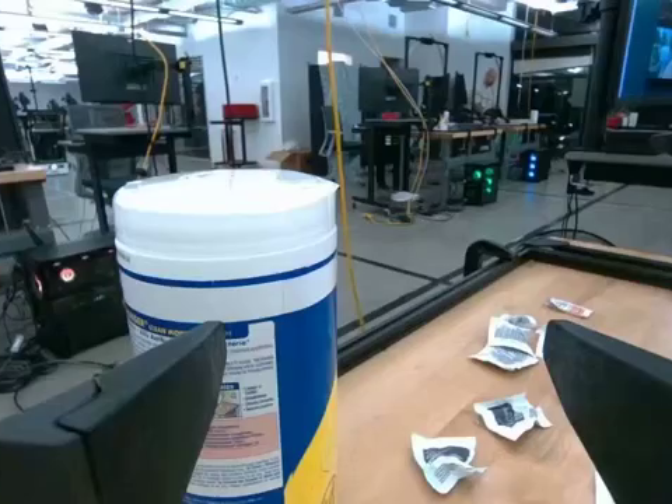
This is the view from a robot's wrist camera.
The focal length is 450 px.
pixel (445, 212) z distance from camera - 469 cm
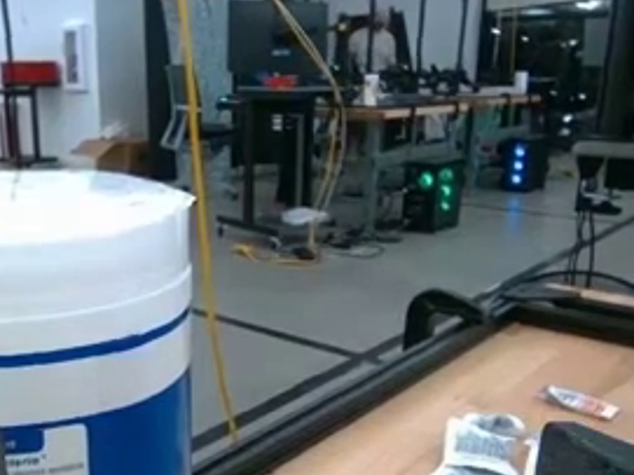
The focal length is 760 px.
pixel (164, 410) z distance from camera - 20 cm
